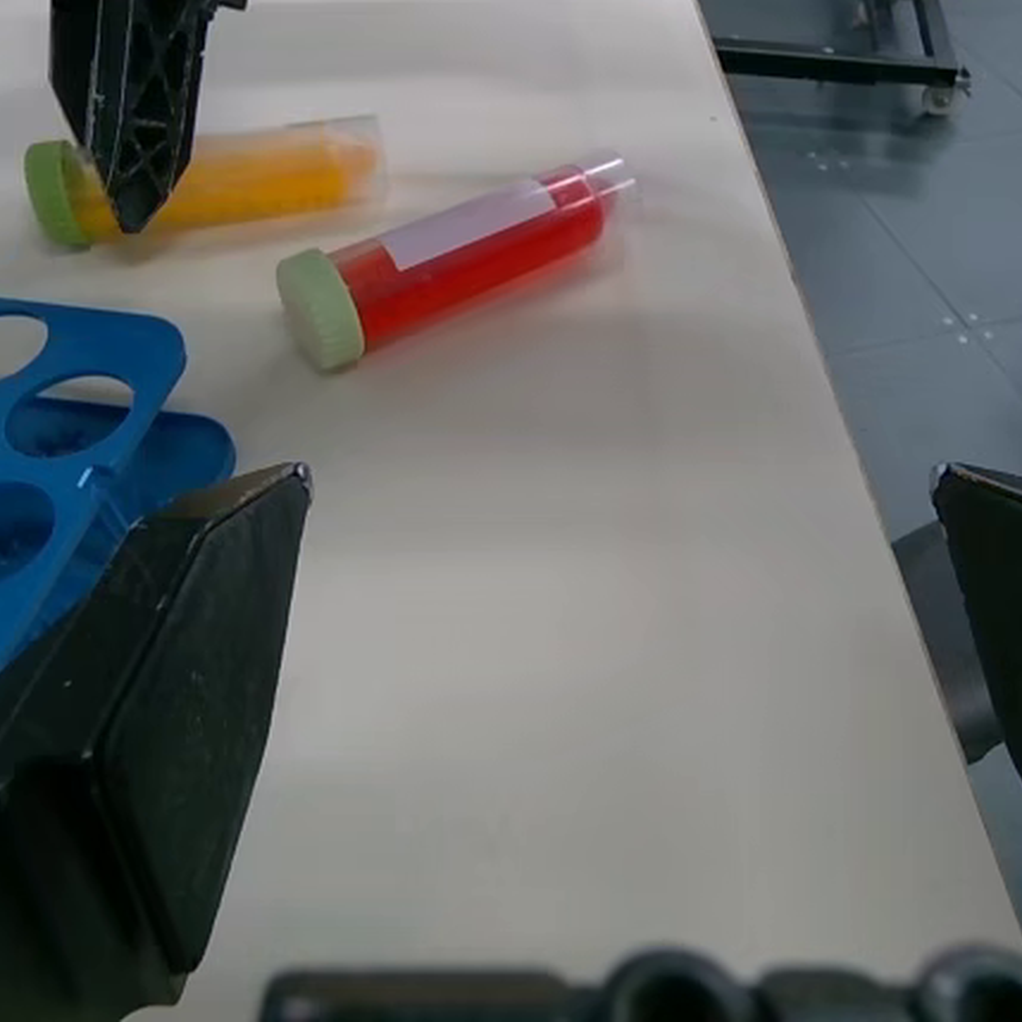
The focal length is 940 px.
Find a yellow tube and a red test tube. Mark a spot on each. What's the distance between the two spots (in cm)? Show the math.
Yellow tube: at (318, 165), depth ≈ 31.9 cm
Red test tube: at (353, 296), depth ≈ 26.3 cm
Difference across the image ≈ 5.9 cm
Depth difference = 31.9 − 26.3 = 5.6 cm
Straight-line distance = √(difference across the image² + depth difference²) = √(5.9² + 5.6²) = 8.1 cm
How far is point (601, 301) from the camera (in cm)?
29.6
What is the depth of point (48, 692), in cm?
6.1
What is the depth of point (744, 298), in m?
0.296
